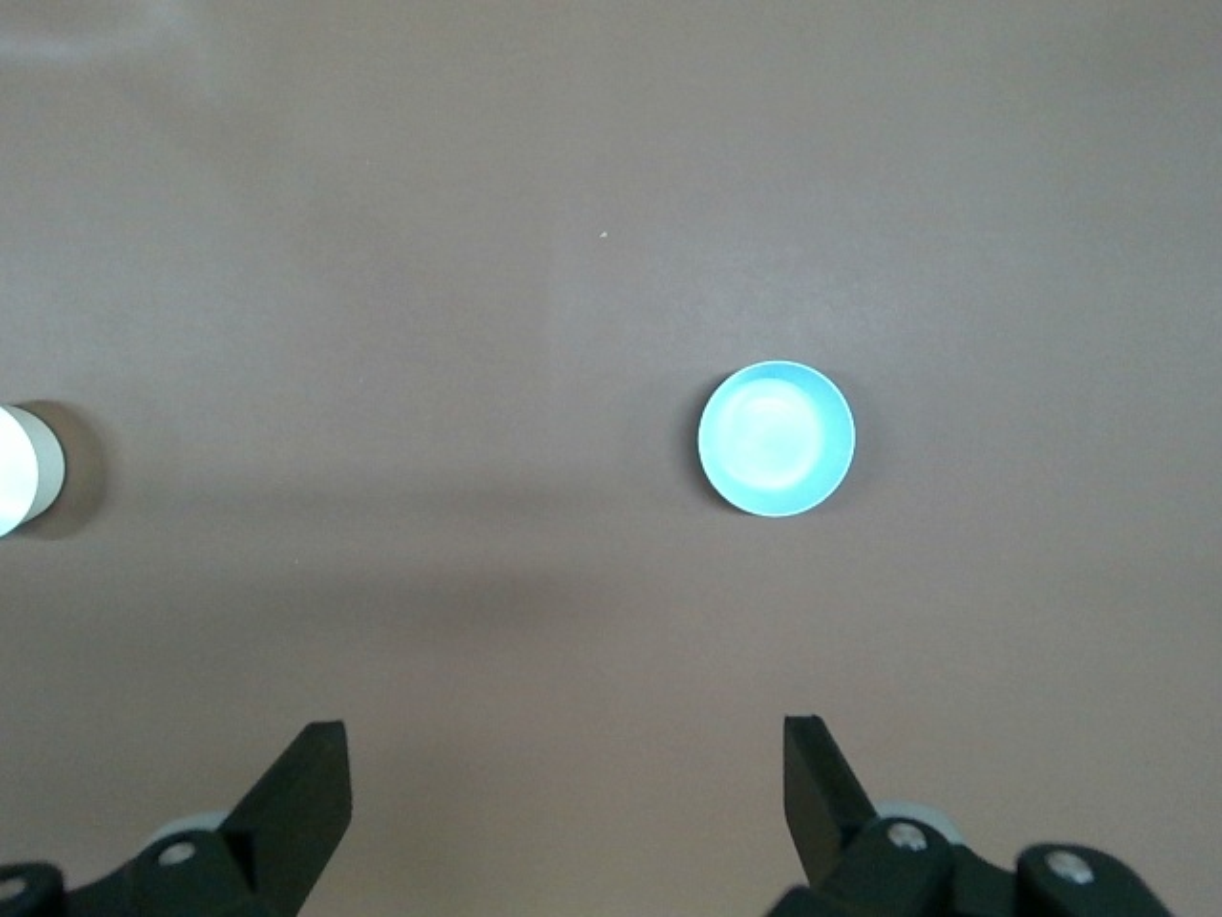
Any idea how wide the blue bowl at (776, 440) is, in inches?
Roughly 4.9 in.

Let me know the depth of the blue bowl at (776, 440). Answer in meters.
Roughly 0.609 m.

